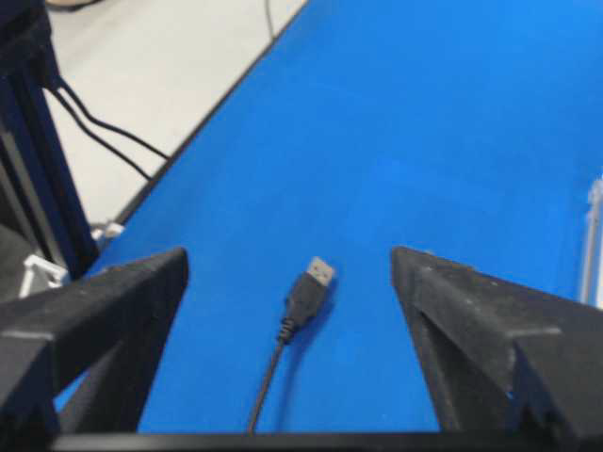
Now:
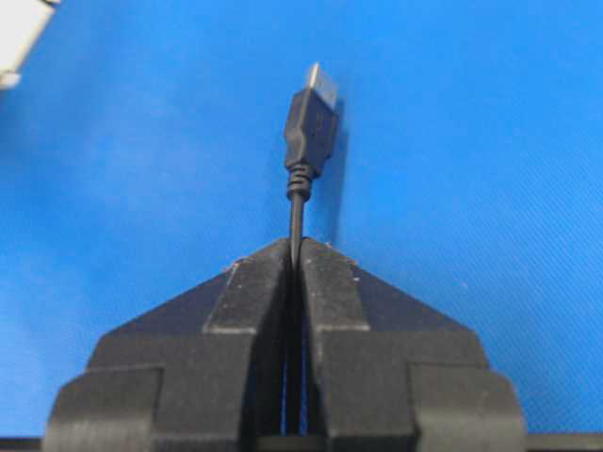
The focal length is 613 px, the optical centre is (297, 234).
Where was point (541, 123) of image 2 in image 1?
hidden
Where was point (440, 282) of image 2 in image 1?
[372, 417]
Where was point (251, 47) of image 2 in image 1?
[275, 234]
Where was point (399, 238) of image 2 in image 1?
[351, 383]
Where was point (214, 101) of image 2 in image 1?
[244, 268]
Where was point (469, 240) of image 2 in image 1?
[397, 392]
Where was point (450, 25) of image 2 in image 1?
[412, 241]
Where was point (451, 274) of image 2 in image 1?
[381, 413]
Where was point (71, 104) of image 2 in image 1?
[149, 254]
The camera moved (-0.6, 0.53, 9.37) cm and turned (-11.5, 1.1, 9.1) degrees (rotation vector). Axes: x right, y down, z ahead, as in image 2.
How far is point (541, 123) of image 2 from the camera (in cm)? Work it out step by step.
In image 1: hidden, so can't triangulate
Depth by eye ≈ 19.2 cm
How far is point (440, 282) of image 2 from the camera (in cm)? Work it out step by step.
In image 1: (372, 417)
Lens distortion: small
Without the rotation = (372, 417) rotated by (11.5, -1.1, -9.1) degrees = (375, 277)
Shift in x = 375 - 440 = -65 px
Pixels from centre = 375 - 297 = 78 px
Depth = (focal length × move right - pixels from centre × move ahead) / shift = (613 × (-0.6) - 78 × 9.37) / (-65) = (-367.8 - 730.86) / (-65) = -1098.66 / (-65) = 16.9 cm
